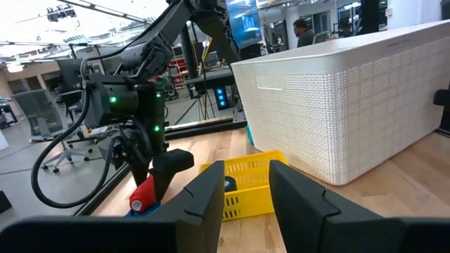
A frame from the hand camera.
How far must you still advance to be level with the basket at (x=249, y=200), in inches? Approx. 7.2 inches.
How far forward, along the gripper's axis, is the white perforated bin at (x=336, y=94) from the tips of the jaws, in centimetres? Roughly 20.8 centimetres.
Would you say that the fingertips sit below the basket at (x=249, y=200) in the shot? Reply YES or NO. NO.
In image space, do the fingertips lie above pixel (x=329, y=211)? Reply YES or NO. YES.
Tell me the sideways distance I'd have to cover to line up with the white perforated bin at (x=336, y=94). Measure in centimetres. Probably 13.7 centimetres right.
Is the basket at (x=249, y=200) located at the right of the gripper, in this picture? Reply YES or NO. YES
